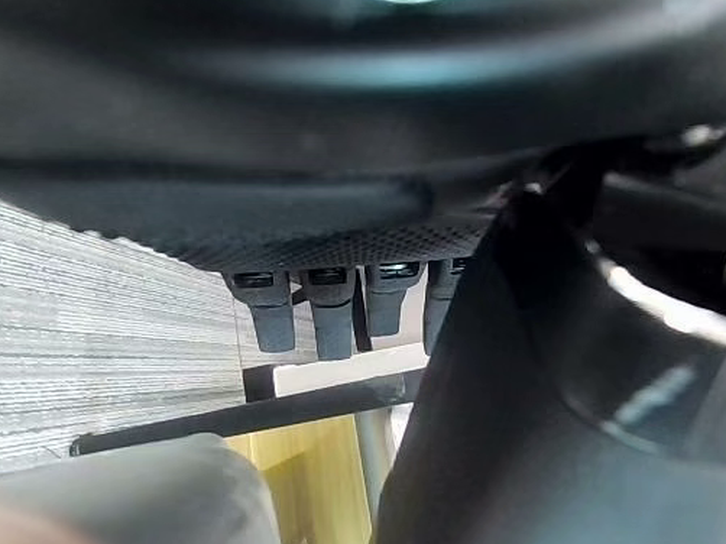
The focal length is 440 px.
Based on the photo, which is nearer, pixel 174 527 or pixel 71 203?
pixel 71 203

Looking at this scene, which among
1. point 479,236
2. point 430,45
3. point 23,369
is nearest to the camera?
point 430,45

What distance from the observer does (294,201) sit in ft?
0.222

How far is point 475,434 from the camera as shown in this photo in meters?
0.064

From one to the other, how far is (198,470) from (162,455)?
1.5cm

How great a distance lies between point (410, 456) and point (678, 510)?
41mm

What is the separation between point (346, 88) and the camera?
0.052 meters

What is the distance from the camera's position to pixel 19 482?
11.0cm

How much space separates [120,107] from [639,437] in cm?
7.3

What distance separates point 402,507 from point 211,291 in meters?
1.229

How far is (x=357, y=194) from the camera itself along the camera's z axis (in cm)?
6.6

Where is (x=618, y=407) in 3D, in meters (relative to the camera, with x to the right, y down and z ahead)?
(0.030, 0.016, 0.052)

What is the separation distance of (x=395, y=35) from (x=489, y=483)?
0.060 metres

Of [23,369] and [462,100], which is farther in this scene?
[23,369]

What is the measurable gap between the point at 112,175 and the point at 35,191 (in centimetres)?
1.2

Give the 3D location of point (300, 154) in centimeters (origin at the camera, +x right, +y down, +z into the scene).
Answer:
(-0.8, -1.6, 5.9)

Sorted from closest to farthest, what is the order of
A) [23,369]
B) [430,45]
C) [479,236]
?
[430,45]
[479,236]
[23,369]

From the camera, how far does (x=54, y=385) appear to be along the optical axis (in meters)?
0.721

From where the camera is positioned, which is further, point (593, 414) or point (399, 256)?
point (399, 256)

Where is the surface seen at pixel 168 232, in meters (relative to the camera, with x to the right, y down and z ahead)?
(-0.033, -0.007, 0.075)

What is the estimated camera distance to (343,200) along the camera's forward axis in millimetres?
67

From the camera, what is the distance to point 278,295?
0.397ft

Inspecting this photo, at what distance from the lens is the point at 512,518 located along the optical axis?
6.1cm
